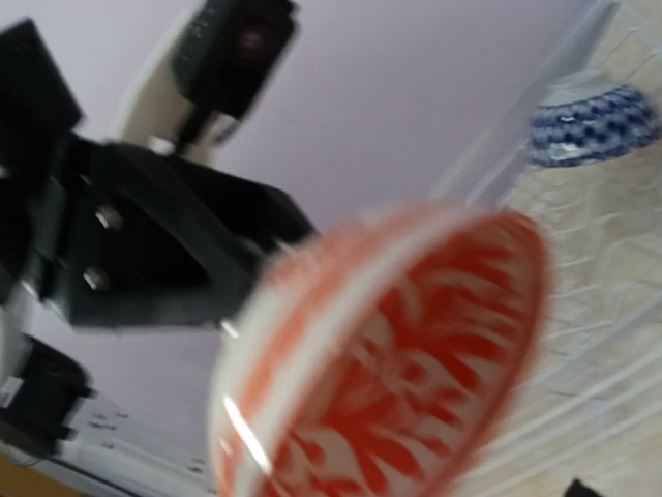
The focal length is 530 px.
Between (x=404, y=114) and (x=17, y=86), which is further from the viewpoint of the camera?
(x=404, y=114)

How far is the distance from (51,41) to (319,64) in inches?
13.19

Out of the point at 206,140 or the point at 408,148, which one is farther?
the point at 408,148

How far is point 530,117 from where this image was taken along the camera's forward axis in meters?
0.676

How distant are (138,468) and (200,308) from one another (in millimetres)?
409

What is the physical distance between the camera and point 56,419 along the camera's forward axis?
0.448 meters

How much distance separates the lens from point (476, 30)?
25.23 inches

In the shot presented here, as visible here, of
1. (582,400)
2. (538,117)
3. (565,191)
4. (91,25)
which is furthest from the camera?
(91,25)

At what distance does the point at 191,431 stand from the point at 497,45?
720 millimetres

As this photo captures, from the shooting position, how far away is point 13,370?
1.370 ft

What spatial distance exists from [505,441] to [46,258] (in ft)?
1.311

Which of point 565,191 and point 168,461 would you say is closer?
point 168,461

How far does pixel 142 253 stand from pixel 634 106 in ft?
1.215

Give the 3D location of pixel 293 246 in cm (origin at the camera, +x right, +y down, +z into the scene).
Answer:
(-1.3, -0.1, 20.1)

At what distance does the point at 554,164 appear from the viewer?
38.6 cm

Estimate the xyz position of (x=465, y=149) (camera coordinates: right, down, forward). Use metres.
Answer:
(0.185, -0.131, 0.680)

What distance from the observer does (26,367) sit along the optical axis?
0.458 m

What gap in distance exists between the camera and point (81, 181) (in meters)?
0.172

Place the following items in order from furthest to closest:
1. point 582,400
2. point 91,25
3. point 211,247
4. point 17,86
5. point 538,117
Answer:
point 91,25, point 538,117, point 582,400, point 17,86, point 211,247

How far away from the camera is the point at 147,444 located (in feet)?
1.570

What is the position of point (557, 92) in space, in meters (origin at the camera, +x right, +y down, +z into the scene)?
(0.184, -0.125, 0.392)

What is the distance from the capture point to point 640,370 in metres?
0.334

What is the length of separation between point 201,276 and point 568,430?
343 mm
